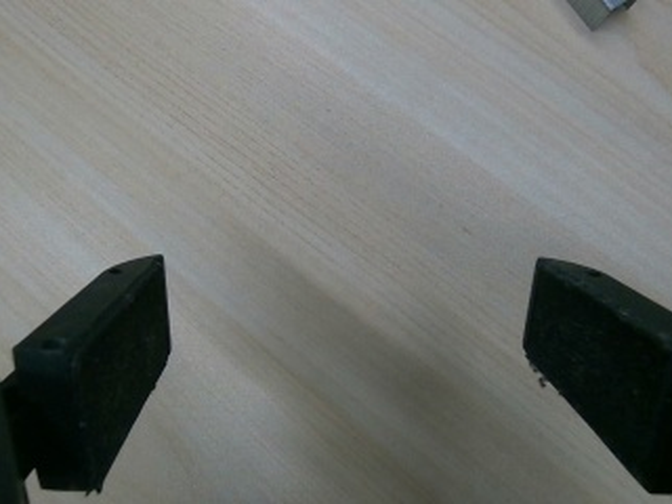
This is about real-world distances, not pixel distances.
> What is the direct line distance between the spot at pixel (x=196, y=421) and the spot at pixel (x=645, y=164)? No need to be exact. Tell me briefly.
Best guess: 148 millimetres.
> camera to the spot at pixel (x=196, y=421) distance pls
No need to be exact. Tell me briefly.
Depth: 130 millimetres.
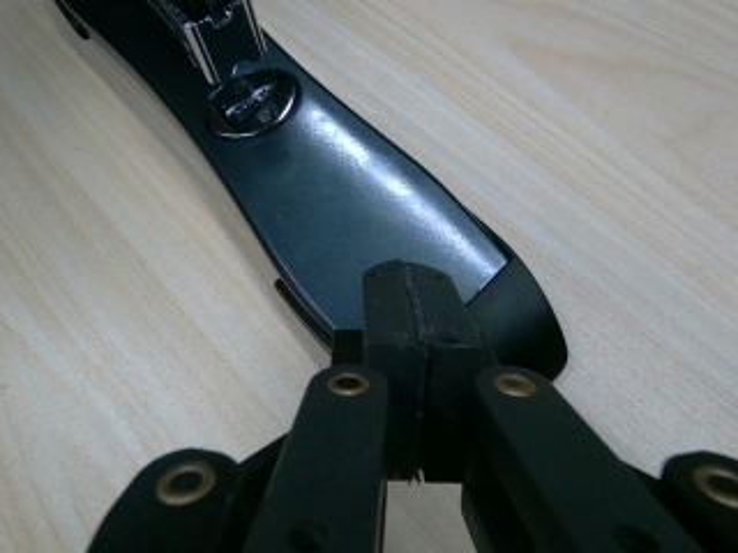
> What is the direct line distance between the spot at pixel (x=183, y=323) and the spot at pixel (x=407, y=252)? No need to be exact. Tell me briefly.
Best guess: 64 millimetres.
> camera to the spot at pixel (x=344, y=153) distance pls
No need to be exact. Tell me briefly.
Depth: 133 millimetres.
